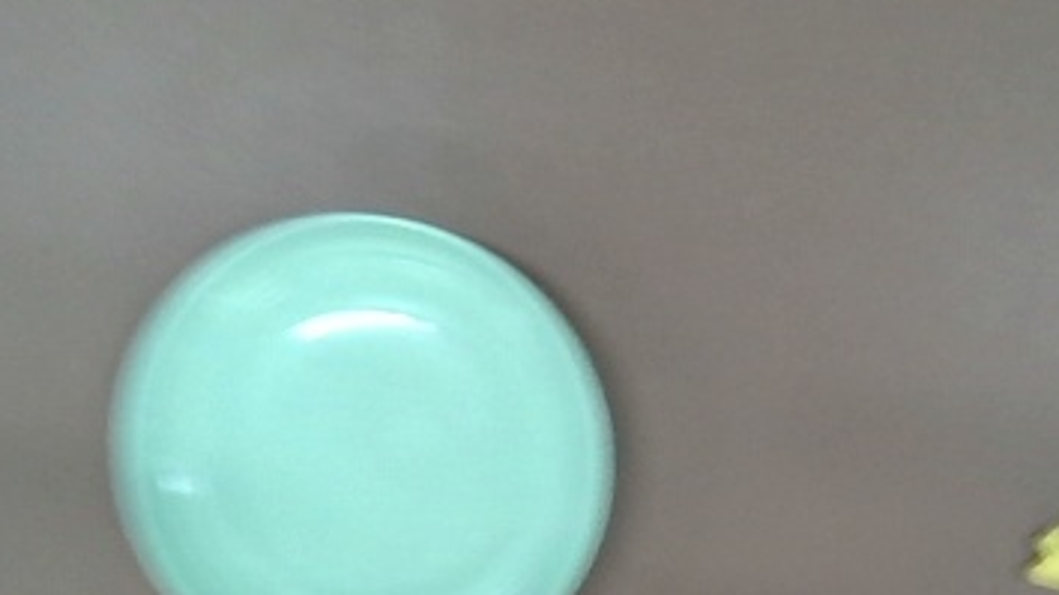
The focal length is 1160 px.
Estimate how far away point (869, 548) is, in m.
0.505
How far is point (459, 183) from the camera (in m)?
0.480
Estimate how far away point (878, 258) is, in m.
0.484
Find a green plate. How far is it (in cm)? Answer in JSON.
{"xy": [360, 420], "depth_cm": 49.4}
